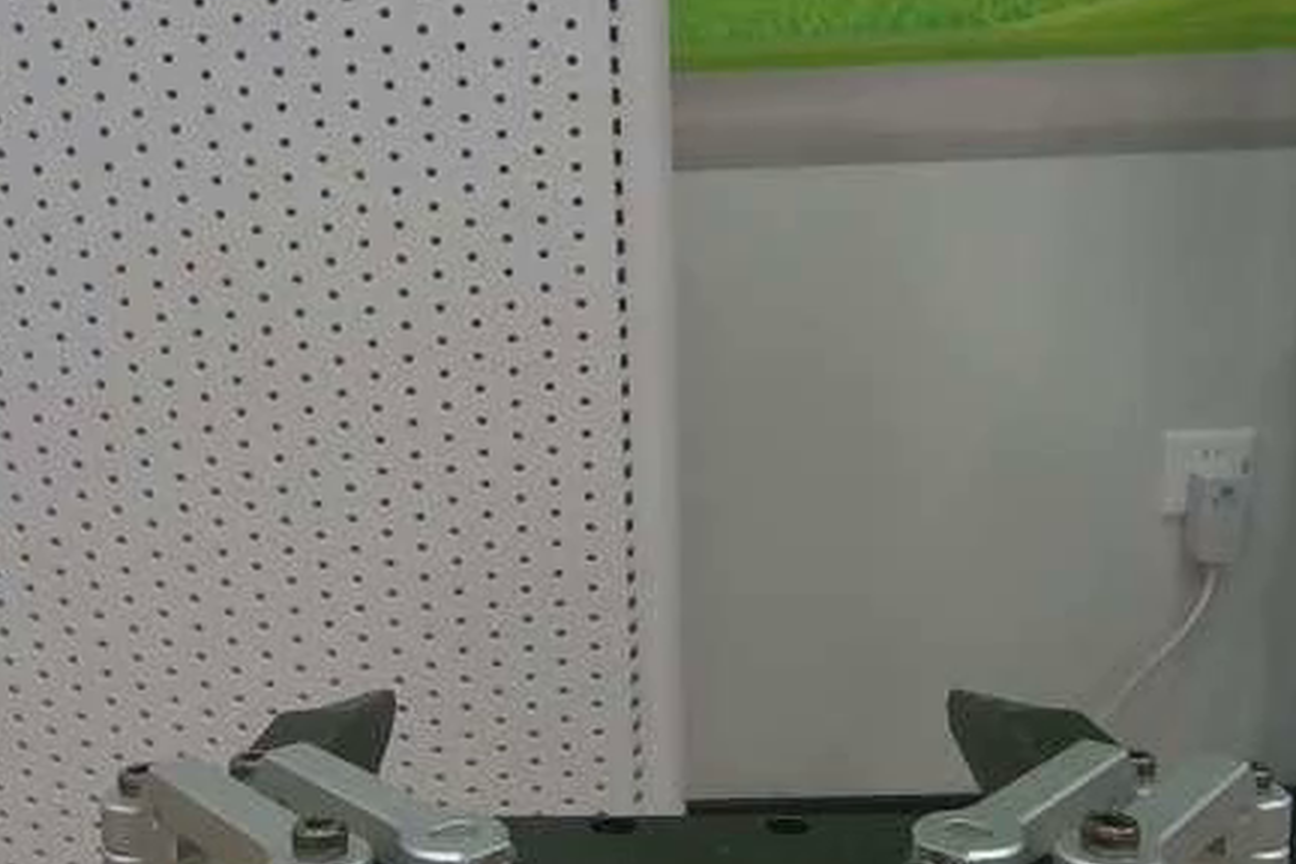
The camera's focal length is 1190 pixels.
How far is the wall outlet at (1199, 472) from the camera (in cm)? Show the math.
Physical size ≈ 7.8 cm
Edge pixels: (1165, 472), (1252, 472)
Apparent size = 1252 - 1165 = 87 px
Depth = focal length × physical size / apparent size = 1190 × 7.8 / 87 = 106.7 cm
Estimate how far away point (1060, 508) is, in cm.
112.6
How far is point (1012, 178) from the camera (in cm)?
105.3
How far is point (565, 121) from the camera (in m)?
0.547
